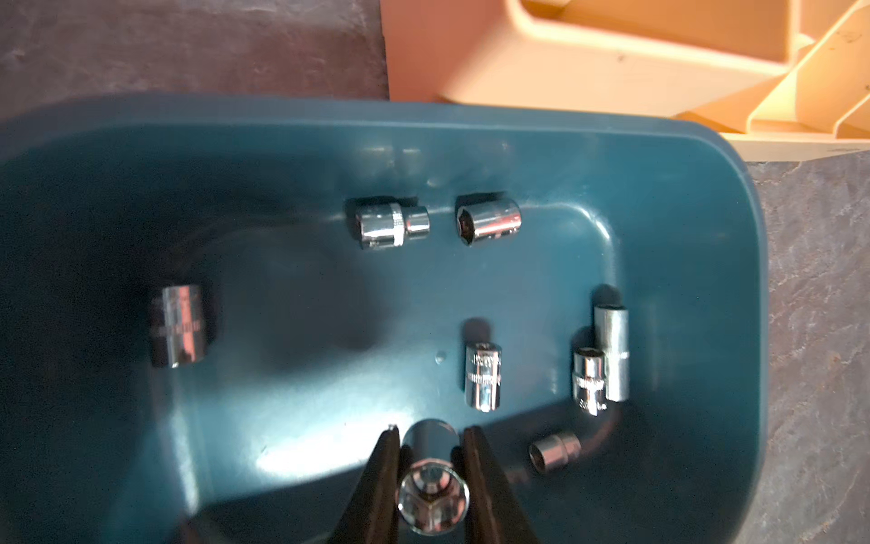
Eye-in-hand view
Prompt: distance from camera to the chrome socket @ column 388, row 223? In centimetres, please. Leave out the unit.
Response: 12.2

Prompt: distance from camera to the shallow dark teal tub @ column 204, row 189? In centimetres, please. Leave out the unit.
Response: 9.0

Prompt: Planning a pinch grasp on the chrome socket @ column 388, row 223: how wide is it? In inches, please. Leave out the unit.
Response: 0.7

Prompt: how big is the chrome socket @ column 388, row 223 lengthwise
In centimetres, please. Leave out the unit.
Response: 3.0

